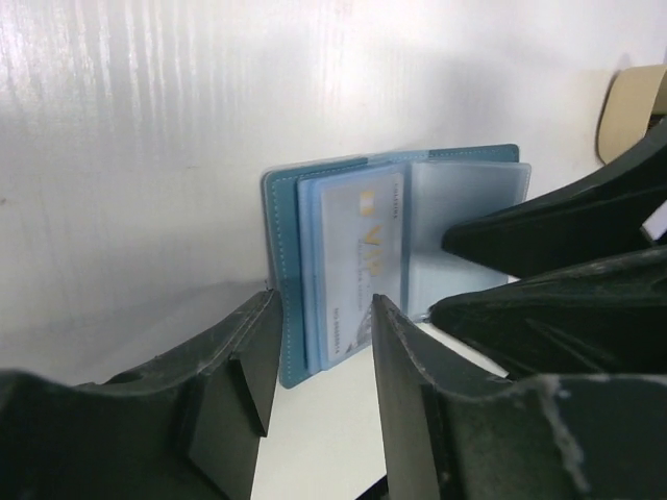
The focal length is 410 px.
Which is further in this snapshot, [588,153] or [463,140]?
[588,153]

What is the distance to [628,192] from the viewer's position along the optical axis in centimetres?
18.4

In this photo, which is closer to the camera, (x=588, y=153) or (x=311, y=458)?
(x=311, y=458)

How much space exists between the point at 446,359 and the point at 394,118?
15.1cm

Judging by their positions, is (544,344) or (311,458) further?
(311,458)

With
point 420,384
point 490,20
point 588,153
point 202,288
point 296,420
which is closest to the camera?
point 420,384

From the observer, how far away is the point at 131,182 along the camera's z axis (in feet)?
0.423

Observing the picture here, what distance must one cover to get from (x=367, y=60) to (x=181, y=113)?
0.091m

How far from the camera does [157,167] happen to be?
5.24 inches

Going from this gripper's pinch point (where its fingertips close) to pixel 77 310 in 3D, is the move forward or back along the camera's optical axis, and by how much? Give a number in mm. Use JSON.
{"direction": "back", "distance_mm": 23}

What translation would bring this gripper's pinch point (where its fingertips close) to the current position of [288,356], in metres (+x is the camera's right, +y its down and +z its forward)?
(-0.017, 0.033, 0.041)

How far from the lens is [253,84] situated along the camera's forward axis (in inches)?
5.89

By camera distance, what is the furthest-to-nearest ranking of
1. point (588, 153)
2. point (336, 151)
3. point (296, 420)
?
point (588, 153), point (296, 420), point (336, 151)

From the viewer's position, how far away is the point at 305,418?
21.3cm

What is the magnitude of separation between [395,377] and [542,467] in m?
0.050

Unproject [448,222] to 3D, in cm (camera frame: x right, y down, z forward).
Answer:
(6.2, -1.5, 22.2)

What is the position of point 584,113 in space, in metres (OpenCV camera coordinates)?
(0.242, -0.133, 0.391)

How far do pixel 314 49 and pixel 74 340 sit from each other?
0.136m

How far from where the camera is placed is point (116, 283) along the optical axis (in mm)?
132

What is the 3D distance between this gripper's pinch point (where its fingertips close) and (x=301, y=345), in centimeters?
5.4

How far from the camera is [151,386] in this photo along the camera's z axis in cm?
6.3

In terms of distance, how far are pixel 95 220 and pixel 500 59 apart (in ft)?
0.832

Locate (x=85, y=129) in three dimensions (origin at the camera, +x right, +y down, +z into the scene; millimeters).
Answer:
(-71, -35, 117)

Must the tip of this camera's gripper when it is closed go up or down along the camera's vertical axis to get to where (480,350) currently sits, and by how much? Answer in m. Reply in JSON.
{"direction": "down", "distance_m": 0.026}

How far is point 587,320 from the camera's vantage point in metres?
0.145

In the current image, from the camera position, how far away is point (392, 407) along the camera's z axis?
85 millimetres

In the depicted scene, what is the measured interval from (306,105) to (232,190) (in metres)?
0.047
